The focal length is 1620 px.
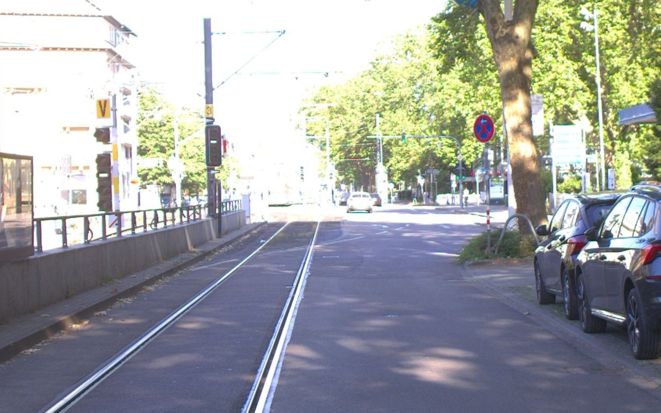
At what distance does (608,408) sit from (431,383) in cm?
184

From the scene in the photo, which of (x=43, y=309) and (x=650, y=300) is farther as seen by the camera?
(x=43, y=309)

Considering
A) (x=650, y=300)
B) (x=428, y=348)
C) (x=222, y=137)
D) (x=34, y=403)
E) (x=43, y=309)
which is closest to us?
(x=34, y=403)

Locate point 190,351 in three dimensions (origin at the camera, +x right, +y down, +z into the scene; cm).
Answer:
(-130, 133, 1503)

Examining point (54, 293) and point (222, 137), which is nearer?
point (54, 293)

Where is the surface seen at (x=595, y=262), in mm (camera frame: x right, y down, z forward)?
(2804, 586, 17123)

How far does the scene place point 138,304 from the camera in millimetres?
21549

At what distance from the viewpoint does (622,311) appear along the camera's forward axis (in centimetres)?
1559

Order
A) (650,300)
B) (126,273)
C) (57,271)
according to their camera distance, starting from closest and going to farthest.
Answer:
(650,300)
(57,271)
(126,273)

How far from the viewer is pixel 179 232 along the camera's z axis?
35.5m

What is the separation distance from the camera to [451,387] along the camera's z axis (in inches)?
488

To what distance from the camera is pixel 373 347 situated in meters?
15.4

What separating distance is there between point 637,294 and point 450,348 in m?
1.81

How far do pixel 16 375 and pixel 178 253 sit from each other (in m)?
20.9

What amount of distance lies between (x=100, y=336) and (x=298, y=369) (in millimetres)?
4083

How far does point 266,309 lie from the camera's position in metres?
20.2

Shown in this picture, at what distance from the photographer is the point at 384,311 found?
19.5 metres

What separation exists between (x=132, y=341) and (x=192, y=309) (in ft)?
15.2

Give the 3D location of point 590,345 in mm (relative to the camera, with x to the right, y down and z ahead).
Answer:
(2485, 1318, 15493)

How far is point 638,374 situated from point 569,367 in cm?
77

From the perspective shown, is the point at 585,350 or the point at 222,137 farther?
the point at 222,137

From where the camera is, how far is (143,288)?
24.2 metres

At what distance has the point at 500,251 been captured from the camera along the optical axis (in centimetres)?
3289
